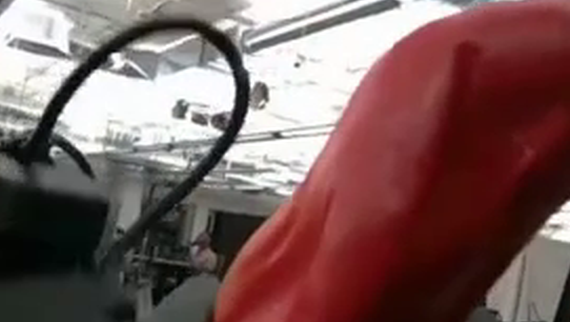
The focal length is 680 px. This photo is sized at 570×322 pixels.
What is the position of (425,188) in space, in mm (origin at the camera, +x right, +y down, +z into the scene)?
(14, 3, 72)

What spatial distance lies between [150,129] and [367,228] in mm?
5385

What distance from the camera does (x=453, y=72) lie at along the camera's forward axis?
0.071 meters

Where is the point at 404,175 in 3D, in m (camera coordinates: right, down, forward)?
(0.012, 0.002, 0.072)

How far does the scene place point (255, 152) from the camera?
534.9 centimetres

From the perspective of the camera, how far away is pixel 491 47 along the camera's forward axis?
0.235ft

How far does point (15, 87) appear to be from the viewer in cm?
511.7

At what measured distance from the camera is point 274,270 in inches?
3.16

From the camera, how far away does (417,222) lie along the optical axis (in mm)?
72

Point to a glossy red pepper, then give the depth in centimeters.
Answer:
(436,262), 7.3 centimeters

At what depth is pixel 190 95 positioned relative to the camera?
5366 mm

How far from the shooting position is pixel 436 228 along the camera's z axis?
0.072 m
